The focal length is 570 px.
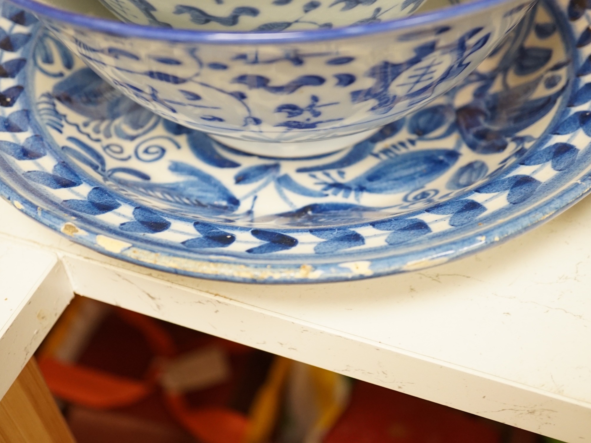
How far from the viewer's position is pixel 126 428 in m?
0.54

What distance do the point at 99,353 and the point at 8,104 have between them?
358mm

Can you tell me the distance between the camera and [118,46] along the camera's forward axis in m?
0.21

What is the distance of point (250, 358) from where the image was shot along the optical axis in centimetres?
60

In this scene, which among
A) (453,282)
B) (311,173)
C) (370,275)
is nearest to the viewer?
(370,275)

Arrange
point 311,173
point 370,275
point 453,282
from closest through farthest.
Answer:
point 370,275, point 453,282, point 311,173

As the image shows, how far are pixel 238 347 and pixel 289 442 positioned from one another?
0.35ft

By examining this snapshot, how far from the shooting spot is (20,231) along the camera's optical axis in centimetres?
28

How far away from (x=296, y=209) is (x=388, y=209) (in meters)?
0.05

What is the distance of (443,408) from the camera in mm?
487

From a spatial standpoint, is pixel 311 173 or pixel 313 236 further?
pixel 311 173

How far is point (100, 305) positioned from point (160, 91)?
429 millimetres

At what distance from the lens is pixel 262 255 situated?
22cm

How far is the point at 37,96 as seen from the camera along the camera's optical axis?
0.31 metres

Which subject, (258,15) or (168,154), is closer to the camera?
(258,15)

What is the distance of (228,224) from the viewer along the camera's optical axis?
249mm

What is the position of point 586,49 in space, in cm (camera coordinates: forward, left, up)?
(30, -15, 9)

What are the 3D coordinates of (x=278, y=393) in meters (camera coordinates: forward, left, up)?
(0.58, 0.02, -0.17)

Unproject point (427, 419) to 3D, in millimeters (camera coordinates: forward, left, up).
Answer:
(481, -111, -167)

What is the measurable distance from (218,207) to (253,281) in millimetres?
91

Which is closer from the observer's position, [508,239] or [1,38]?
[508,239]

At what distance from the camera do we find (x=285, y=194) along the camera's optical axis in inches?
11.8

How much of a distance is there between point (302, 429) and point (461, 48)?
17.6 inches
